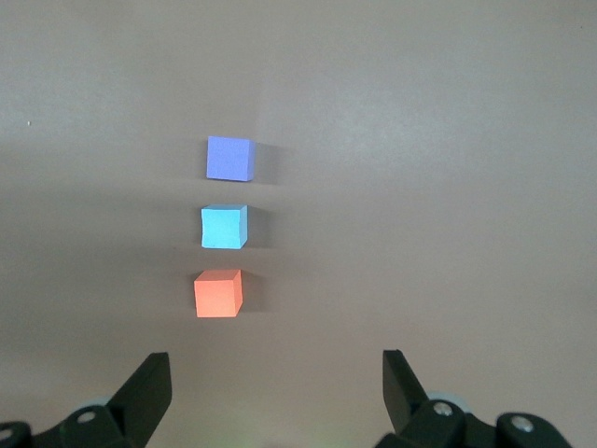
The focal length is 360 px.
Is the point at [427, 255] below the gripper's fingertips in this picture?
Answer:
no
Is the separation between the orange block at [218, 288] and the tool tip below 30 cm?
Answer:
no
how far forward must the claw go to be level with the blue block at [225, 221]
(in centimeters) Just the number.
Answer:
38.2
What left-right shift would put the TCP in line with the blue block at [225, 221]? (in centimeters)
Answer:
9.8 to the left
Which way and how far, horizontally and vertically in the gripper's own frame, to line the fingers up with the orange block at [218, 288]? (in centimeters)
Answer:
11.3 to the left and 8.5 down
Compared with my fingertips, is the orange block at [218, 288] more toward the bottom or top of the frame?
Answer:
top
